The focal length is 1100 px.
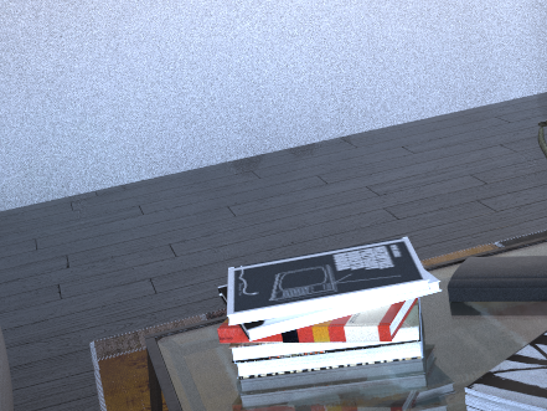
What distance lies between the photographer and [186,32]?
175 inches

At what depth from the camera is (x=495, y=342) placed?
56.7 inches

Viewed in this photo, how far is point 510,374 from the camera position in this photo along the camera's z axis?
1.27 m

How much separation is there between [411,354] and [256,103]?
321cm

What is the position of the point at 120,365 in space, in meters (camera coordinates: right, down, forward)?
(-0.36, 0.38, 2.64)

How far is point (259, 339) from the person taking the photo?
145cm

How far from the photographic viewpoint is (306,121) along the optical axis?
183 inches

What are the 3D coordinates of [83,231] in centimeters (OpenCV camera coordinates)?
(-67, 9, 391)

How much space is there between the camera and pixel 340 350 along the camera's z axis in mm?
1441

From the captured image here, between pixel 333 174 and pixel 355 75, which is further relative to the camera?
pixel 355 75

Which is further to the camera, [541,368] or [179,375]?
[179,375]

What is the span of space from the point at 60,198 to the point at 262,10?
3.69 ft

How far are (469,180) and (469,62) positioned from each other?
120 centimetres

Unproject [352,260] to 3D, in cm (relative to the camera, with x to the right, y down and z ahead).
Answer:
(11, 8, 155)

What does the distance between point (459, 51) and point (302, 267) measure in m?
3.35

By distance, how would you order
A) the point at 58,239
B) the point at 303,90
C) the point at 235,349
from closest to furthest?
the point at 235,349, the point at 58,239, the point at 303,90

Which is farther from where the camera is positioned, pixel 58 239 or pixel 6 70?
pixel 6 70

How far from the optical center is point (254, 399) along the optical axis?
1399mm

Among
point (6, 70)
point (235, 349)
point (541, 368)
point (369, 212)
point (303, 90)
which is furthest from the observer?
point (303, 90)

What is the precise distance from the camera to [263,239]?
11.3 feet

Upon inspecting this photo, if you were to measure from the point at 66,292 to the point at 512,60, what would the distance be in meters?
2.42

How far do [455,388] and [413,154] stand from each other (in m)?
2.89

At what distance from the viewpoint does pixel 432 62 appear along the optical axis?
471 centimetres
